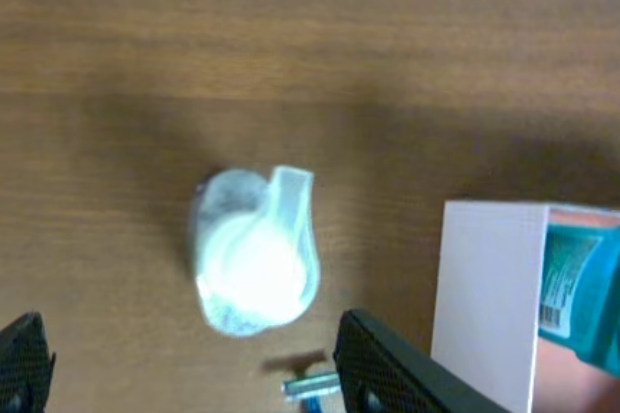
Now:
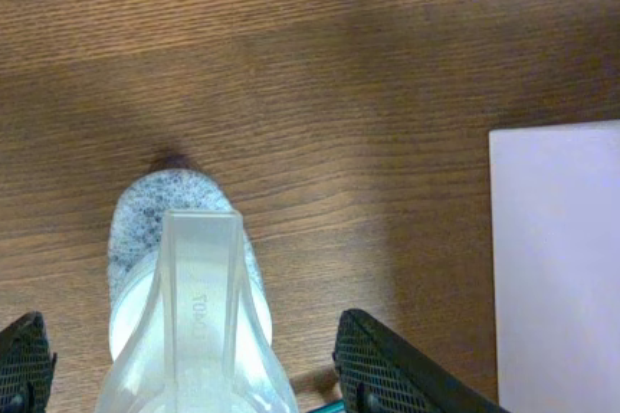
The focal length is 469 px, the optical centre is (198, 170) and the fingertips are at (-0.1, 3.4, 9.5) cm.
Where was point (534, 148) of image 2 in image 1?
[472, 215]
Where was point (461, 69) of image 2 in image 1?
[432, 155]
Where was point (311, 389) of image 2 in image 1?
[288, 367]
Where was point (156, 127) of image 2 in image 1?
[213, 152]
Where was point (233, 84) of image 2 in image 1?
[272, 133]
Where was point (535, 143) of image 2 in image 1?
[474, 211]
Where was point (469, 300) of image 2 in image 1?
[415, 323]
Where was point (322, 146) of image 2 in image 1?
[327, 190]
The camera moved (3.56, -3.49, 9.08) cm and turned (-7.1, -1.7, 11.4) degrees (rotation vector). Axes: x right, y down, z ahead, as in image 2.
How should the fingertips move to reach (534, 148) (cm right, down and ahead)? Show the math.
Match in image 1: (472, 215)
Lens distortion: small
With the camera's turn undone = (472, 215) rotated by (7.1, 1.7, -11.4) degrees = (490, 100)
Disparity in y = 100 - 148 = -48 px
Pixels from centre = 100 - 170 = -70 px
Depth = (focal length * move down - pixels from centre * move ahead) / disparity = (469 * (-3.49) - (-70) * 9.08) / (-48) = (-1636.81 - (-635.6)) / (-48) = -1001.21 / (-48) = 20.9 cm
Right of the camera ≈ 15.2 cm
Down from the camera ≈ -1.0 cm
Offset = (right, down, depth) - fingertips = (15.2, -1.0, 20.9) - (-0.1, 3.4, 9.5) = (15.3, -4.4, 11.4) cm
Would the fingertips close on that exact spot? no
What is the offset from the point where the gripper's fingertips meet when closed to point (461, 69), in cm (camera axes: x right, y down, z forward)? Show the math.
Match in image 1: (432, 155)
Lens distortion: small
With the camera's turn undone = (432, 155) rotated by (7.1, 1.7, -11.4) degrees = (440, 47)
Disparity in y = 47 - 69 = -22 px
Pixels from centre = 47 - 170 = -123 px
Depth = (focal length * move down - pixels from centre * move ahead) / disparity = (469 * (-3.49) - (-123) * 9.08) / (-22) = (-1636.81 - (-1116.84)) / (-22) = -519.97 / (-22) = 23.6 cm
Right of the camera = (x - centre x) * depth / focal length = (461 - 198) * 23.6 / 469 = 13.2 cm
Down from the camera = (y - centre y) * depth / focal length = (69 - 170) * 23.6 / 469 = -5.1 cm
Offset = (right, down, depth) - fingertips = (13.2, -5.1, 23.6) - (-0.1, 3.4, 9.5) = (13.3, -8.5, 14.1) cm
Would the fingertips close on that exact spot? no
